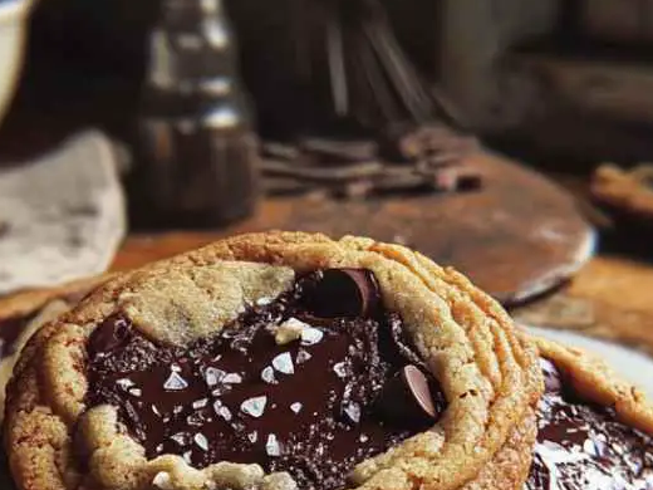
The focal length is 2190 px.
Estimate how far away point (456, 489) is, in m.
0.386
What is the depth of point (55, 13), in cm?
97.1
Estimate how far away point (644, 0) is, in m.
0.758
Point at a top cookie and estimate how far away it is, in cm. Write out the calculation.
Position in the image: (274, 420)
Edges: (9, 449), (538, 396)
Size in pixels = √((538 - 9)² + (449 - 396)²) = 532 px
Physical size ≈ 9.7 cm
Distance from the camera = focal length · physical size / size in pixels = 2190 · 9.7 / 532 = 39.9 cm
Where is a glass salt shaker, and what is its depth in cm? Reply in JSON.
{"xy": [194, 107], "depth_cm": 67.9}
